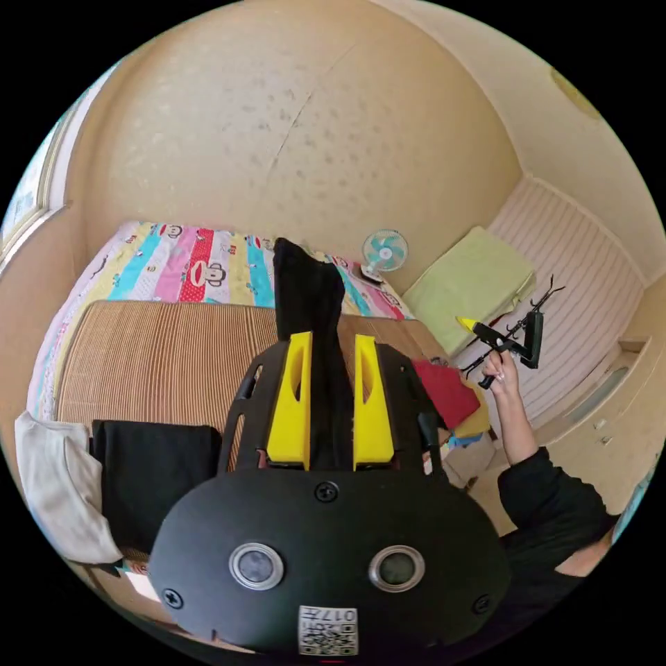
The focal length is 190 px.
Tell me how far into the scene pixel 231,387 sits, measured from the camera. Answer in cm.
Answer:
53.2
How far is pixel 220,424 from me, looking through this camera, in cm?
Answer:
41.9
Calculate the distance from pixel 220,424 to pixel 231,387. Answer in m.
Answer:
0.136
